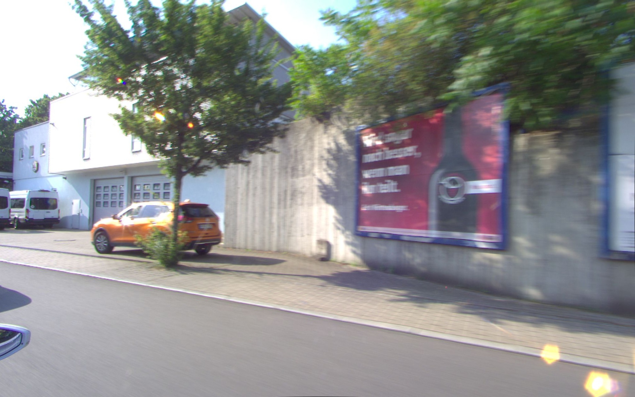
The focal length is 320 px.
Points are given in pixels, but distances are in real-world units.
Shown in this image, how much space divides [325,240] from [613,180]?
6.57 meters

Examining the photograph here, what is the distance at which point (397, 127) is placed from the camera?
7.19 meters

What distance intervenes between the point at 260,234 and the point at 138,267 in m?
4.61

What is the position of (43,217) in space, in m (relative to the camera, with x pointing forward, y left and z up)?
(23.25, 19.65, -0.88)

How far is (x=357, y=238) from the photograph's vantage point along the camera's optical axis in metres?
8.55

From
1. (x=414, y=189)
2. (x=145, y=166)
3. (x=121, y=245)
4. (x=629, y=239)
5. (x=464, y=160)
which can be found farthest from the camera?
(x=145, y=166)

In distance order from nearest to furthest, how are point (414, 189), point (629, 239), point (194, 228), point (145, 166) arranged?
point (629, 239)
point (414, 189)
point (194, 228)
point (145, 166)

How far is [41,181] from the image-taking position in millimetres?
28044

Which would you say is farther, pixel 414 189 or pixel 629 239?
pixel 414 189

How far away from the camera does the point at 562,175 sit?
16.2 ft

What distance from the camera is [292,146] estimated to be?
37.0 ft

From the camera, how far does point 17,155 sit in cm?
3119

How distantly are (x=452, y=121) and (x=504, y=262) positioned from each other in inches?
106

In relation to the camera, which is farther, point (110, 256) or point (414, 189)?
point (110, 256)

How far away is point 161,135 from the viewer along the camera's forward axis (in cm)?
835

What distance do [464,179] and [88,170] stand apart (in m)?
25.5

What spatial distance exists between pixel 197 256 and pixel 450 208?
24.6 feet

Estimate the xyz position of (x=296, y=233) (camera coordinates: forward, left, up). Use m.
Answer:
(10.96, 0.72, -0.93)

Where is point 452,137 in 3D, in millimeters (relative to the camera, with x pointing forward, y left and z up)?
(6305, -2621, 1246)

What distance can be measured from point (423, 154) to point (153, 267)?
6876mm

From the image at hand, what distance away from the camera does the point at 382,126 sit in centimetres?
707

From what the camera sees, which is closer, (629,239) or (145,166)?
(629,239)

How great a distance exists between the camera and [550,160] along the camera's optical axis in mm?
5074
